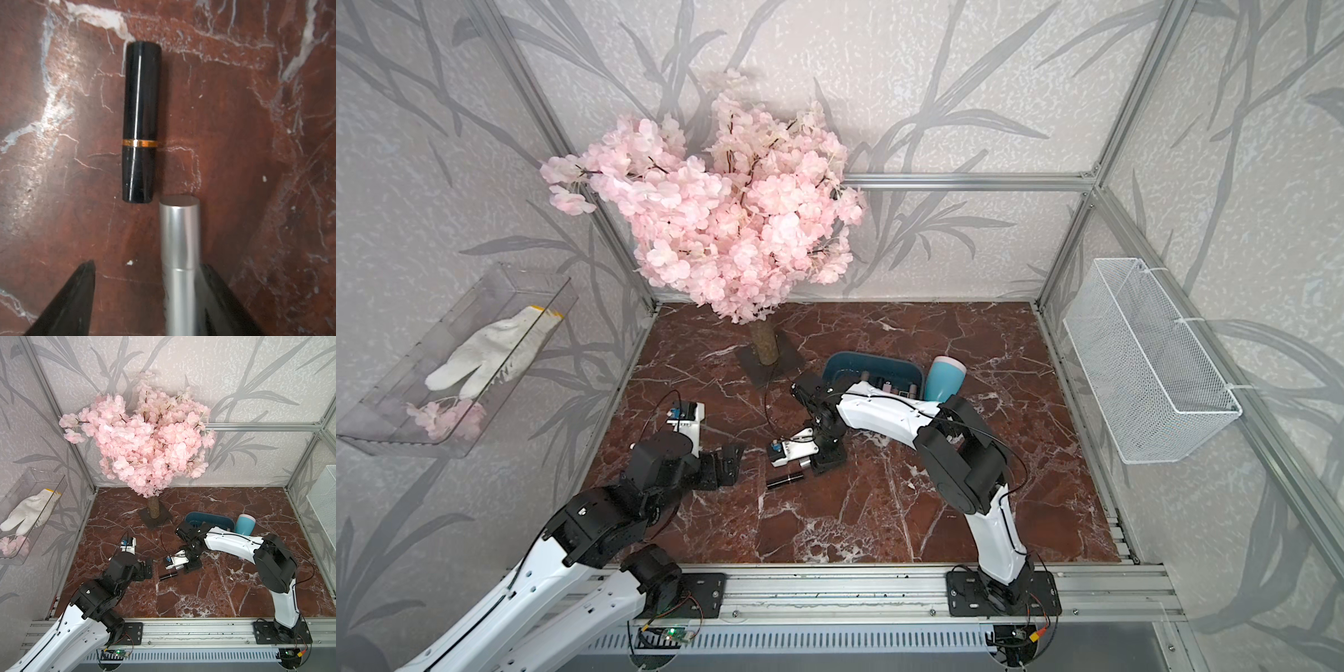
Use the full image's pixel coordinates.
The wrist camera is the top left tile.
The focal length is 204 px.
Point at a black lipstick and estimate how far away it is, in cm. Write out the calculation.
Position in the image: (140, 120)
Edges: (123, 121), (157, 123)
Apparent size = √((157 − 123)² + (123 − 121)²) = 34 px
Real size ≈ 1.8 cm
Distance from the camera = focal length × real size / apparent size = 204 × 1.8 / 34 = 10.8 cm
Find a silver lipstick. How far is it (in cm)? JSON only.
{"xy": [180, 255], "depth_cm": 10.9}
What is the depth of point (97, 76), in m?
0.122
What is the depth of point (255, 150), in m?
0.126
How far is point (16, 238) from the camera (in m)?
0.130
